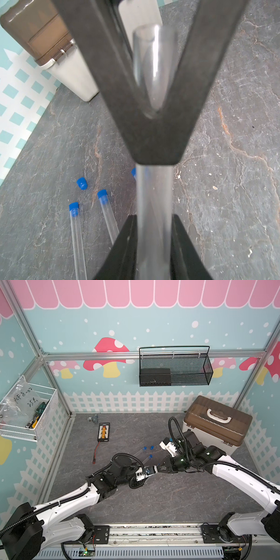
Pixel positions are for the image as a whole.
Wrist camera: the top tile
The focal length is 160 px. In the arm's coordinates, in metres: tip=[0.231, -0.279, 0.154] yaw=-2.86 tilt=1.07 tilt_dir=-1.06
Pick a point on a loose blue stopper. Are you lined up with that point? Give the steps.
Loose blue stopper: pixel (82, 183)
Where the gripper would land, going straight down: (193, 232)
Offset right in the image ≈ -0.203 m
Offset up in the image ≈ 0.080 m
Image right, in the arm's axes = (cos(yaw), sin(yaw)) = (cos(-2.86), sin(-2.86)) = (-0.961, -0.278)
Image up, in the arm's axes = (-sin(yaw), cos(yaw)) = (0.278, -0.961)
Move = offset right * image right + offset up * image up = -0.203 * (-0.961, -0.278) + 0.080 * (0.278, -0.961) = (0.217, -0.020) m
Target = tip + move = (0.231, -0.279) + (0.217, -0.020) = (0.448, -0.299) m
Distance to move = sqrt(0.217^2 + (-0.020)^2) = 0.218 m
Lined up (within 0.02 m)? 0.218 >= 0.02, so no
